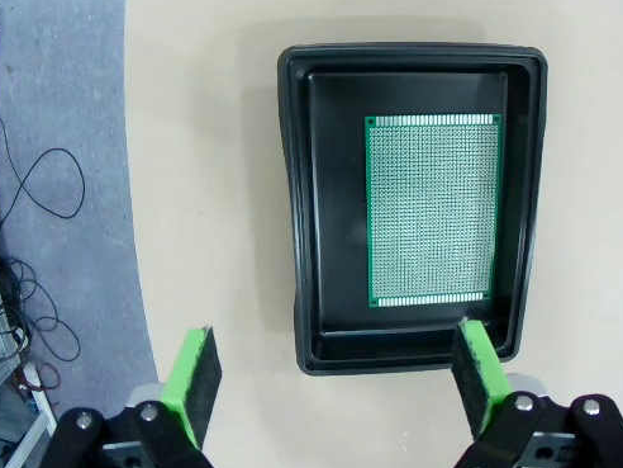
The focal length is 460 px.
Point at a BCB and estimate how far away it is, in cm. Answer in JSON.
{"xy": [432, 212], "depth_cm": 26.4}
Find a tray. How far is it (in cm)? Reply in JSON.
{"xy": [296, 201], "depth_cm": 23.1}
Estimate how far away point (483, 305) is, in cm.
28.1
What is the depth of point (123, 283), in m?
1.22
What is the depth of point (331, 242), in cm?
26.9
